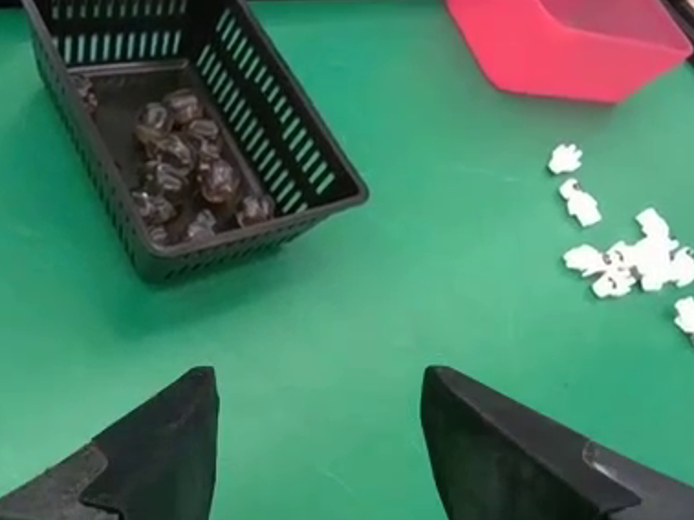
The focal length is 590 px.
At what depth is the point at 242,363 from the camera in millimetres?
267

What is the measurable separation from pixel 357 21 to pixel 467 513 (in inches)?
18.18

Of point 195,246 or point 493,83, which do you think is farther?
point 493,83

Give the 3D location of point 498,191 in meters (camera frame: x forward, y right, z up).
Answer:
(0.448, 0.107, 0.049)

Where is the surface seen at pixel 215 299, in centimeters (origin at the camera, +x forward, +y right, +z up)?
(28.0, -6.3, -1.9)

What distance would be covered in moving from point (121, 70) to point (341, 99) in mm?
153

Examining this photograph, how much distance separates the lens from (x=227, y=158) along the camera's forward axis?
32.4 centimetres

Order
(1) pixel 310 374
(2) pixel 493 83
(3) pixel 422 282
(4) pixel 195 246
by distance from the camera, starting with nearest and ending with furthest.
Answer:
1. (4) pixel 195 246
2. (1) pixel 310 374
3. (3) pixel 422 282
4. (2) pixel 493 83

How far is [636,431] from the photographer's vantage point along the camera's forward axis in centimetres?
37.7

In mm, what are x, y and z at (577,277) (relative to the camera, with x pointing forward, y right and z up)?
(434, 157, -13)

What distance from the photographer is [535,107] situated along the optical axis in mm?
547

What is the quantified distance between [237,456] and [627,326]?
304mm

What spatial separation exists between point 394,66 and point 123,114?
0.238 meters

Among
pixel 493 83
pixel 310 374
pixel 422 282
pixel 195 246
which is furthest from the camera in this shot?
pixel 493 83

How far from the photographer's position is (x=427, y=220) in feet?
1.278

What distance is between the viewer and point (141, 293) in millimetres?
263

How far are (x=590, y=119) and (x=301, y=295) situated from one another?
0.395 m

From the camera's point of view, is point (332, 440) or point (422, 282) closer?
point (332, 440)

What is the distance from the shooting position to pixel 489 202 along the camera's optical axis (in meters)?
0.435

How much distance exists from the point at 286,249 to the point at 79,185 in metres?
0.110

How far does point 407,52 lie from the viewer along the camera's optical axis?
496mm

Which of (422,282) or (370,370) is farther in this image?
(422,282)

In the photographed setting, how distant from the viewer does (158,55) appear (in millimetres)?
334
